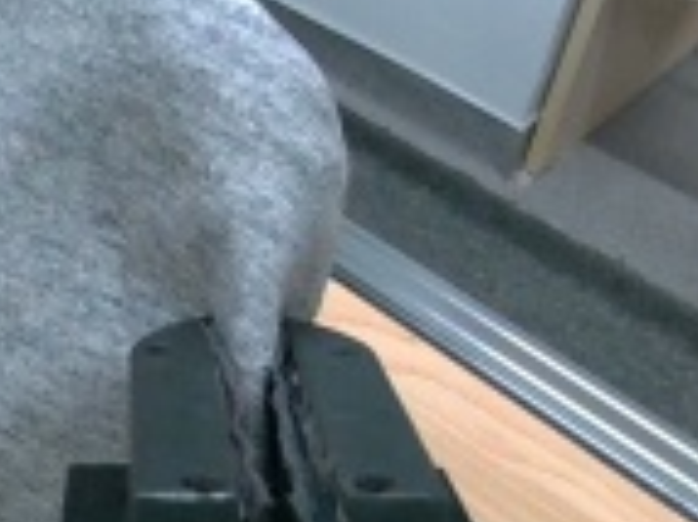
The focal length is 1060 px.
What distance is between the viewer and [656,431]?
1259 millimetres

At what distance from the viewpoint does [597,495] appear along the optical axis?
432 millimetres

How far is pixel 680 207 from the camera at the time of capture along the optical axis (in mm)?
1583

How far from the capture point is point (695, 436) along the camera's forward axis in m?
1.27

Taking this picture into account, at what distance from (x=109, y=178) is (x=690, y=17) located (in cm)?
178.9

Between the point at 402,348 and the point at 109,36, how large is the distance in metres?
0.37

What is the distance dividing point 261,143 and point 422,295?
1268 mm

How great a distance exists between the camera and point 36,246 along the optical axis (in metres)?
0.11

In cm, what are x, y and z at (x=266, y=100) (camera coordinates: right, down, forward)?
(-0.8, -1.5, 9.8)

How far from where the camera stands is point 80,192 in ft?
0.36

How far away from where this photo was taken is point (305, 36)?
170.3cm

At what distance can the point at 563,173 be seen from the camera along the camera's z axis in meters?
1.60

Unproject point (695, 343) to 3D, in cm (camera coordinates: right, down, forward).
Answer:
(41.1, 10.5, 138.4)

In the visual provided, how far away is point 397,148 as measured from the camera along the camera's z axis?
62.38 inches

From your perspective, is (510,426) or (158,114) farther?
(510,426)

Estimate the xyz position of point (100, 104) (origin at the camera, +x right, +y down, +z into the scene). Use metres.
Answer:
(-0.025, -0.016, 0.106)

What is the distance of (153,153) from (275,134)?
0.01 m

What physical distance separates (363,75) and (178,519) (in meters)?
1.62
